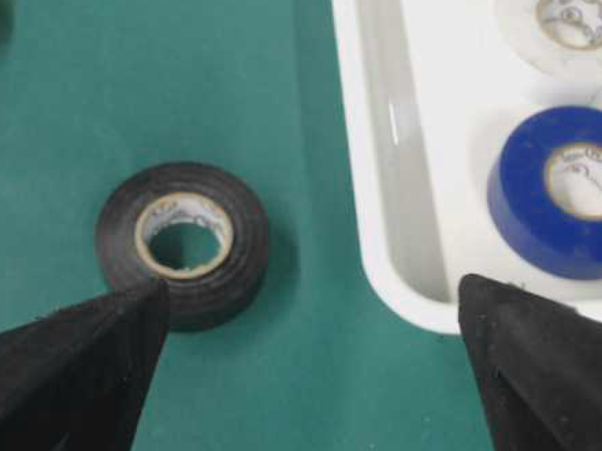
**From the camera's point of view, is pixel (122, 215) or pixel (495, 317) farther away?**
pixel (122, 215)

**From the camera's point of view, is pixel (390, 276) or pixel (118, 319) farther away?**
pixel (390, 276)

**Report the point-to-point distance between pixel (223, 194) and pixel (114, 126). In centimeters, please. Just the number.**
6.6

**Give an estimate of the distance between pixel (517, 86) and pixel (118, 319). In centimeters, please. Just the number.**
31.3

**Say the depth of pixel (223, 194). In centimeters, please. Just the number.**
35.2

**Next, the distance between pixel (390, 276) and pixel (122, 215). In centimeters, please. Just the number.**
10.5

